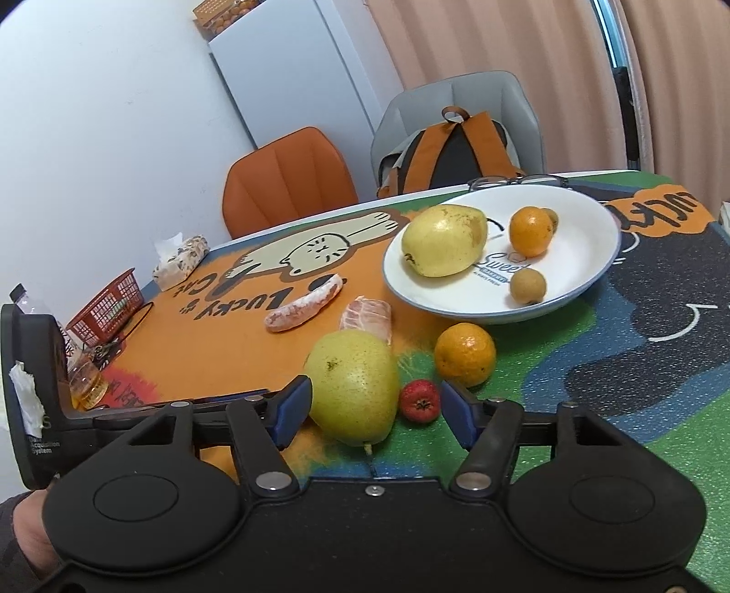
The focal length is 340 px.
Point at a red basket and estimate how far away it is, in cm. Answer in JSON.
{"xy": [110, 309], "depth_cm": 57.9}
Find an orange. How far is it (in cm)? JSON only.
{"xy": [465, 353], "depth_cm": 19.1}
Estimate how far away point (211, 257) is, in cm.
70.5
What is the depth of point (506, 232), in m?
0.318
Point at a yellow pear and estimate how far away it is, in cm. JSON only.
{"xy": [445, 239], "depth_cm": 26.6}
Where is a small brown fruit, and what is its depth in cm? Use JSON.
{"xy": [528, 287], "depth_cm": 22.5}
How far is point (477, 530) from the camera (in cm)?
4.4
